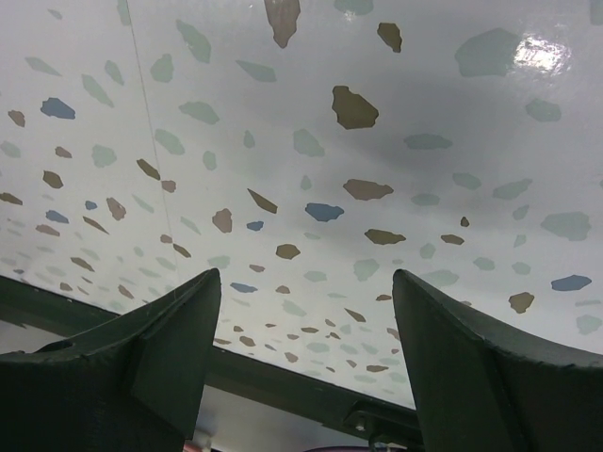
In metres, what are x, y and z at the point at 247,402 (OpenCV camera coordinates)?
(-0.074, 0.205, 0.443)

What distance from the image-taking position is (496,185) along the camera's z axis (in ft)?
0.47

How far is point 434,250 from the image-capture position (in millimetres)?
180

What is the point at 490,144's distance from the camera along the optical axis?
132 mm

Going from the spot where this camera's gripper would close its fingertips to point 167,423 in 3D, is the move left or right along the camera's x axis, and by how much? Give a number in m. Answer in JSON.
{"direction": "left", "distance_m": 0.034}

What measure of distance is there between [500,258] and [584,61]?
9.1 cm

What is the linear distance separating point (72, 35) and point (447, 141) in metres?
0.15

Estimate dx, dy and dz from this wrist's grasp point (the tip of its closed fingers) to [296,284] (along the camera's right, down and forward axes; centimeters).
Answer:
(-0.7, 1.5, 8.5)

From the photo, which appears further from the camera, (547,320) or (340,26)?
(547,320)

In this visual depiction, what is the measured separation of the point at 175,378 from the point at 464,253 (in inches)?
5.41

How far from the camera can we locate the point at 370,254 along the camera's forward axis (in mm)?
194

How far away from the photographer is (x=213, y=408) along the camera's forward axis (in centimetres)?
51.4

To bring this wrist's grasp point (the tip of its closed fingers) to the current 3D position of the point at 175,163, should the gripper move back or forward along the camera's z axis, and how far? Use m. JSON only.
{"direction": "forward", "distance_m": 0.031}

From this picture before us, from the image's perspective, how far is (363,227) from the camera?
180mm

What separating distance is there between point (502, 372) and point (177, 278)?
0.24 meters

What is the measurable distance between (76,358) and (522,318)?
21.2 centimetres

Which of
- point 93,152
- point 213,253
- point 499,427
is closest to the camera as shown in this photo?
point 499,427

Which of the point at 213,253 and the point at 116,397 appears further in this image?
the point at 213,253

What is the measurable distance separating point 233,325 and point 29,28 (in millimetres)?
228

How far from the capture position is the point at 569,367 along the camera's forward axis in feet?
0.16

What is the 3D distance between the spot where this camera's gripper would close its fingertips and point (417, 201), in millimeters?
58

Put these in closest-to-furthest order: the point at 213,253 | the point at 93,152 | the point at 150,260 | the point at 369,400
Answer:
the point at 93,152
the point at 213,253
the point at 150,260
the point at 369,400

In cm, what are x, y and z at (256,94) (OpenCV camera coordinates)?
(-2.0, -5.2, 14.1)

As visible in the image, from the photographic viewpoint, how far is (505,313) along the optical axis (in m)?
0.20

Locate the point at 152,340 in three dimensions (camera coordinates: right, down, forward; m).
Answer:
(-0.035, 0.024, 0.083)

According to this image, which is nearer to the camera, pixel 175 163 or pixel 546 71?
pixel 546 71

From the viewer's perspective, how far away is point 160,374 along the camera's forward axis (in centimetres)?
8.8
